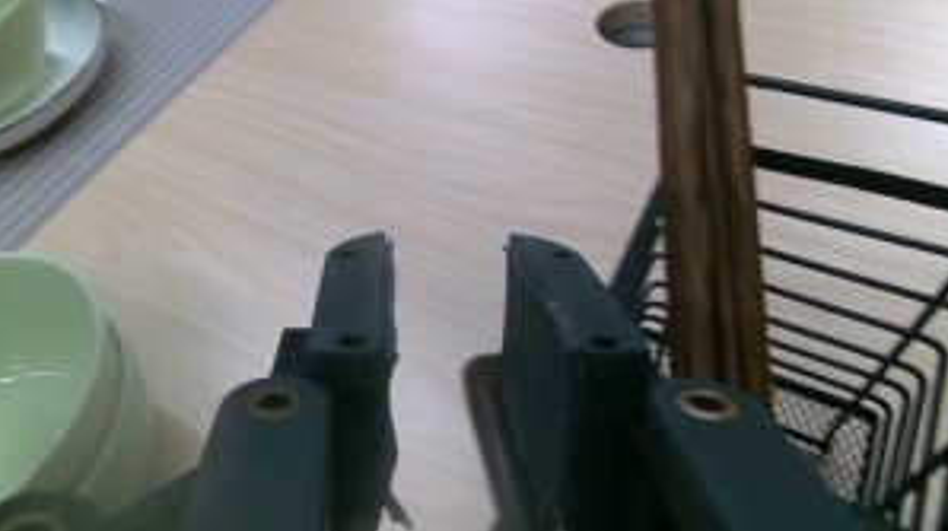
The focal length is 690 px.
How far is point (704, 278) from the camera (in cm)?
16.5
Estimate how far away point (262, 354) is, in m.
0.319
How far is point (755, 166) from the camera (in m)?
0.174
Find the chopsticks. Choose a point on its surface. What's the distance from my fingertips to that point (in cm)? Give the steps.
Where the fingertips would meet: pixel (441, 289), depth ≈ 11.2 cm
Chopsticks: pixel (698, 128), depth ≈ 16.0 cm
Forward = object depth - fingertip depth = 16.0 - 11.2 = 4.8 cm
Right of the fingertips ≈ 6.3 cm
Down from the fingertips ≈ -3.4 cm
Total distance = √(forward² + right² + down²) = √(4.8² + 6.3² + (-3.4)²) = 8.6 cm
